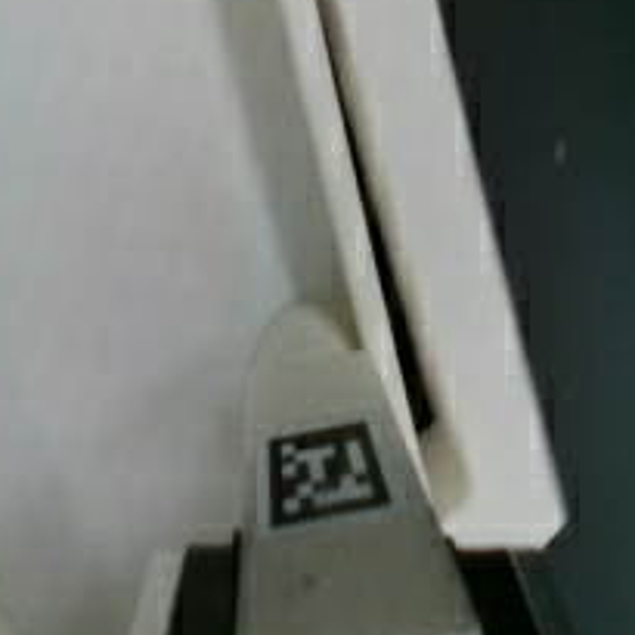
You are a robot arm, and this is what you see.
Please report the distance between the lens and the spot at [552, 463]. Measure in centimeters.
about 16.3 cm

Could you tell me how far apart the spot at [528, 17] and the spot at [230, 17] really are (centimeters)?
about 8.5 cm

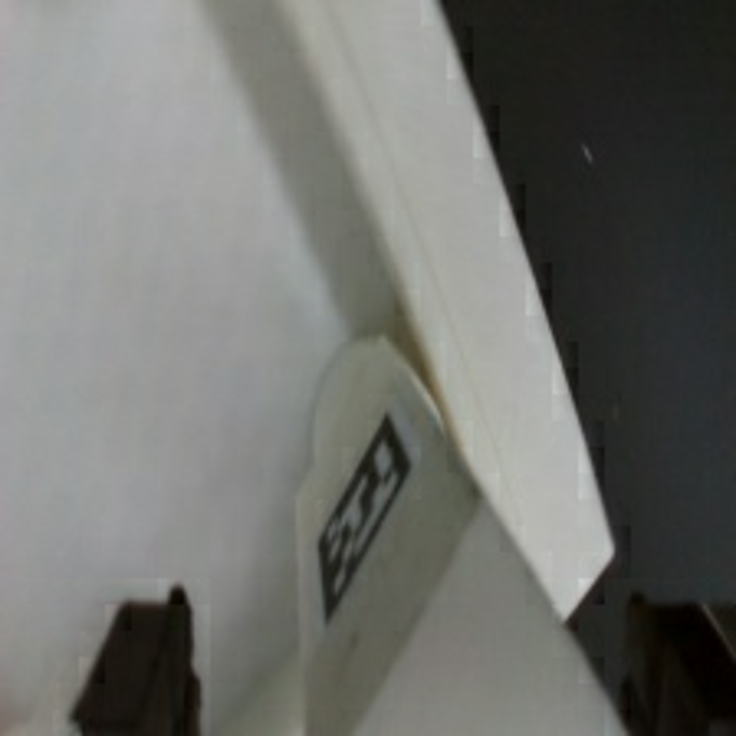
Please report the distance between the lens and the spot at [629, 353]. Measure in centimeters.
about 16.3 cm

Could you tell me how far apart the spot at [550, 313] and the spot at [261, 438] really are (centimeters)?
about 8.8 cm

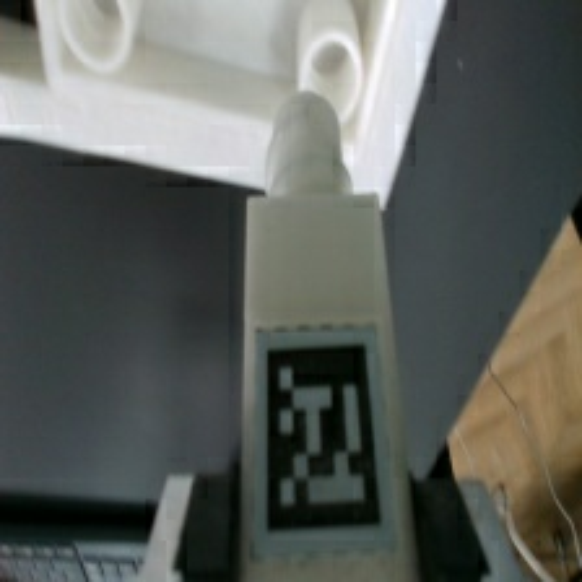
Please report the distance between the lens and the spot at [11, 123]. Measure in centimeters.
about 22.2 cm

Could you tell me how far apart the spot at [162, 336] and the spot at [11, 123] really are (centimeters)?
about 14.6 cm

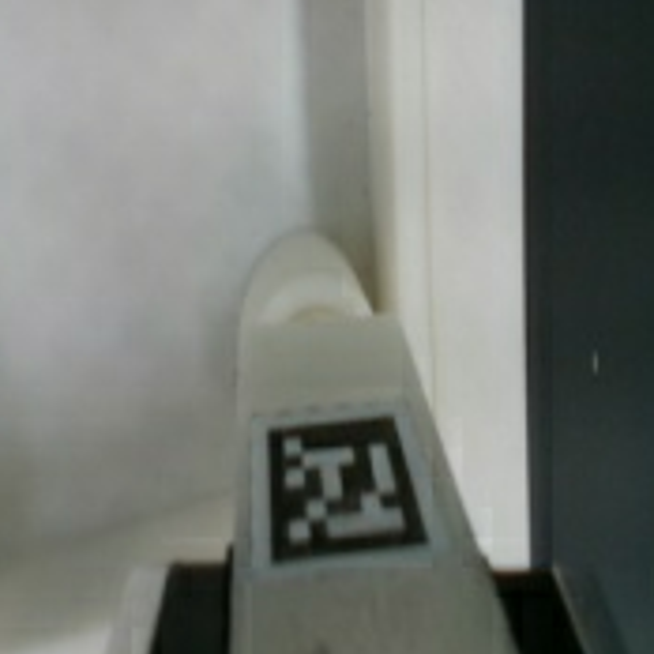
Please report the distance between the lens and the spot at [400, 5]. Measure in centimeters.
about 11.8 cm

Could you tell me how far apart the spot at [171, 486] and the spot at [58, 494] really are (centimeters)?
about 2.7 cm

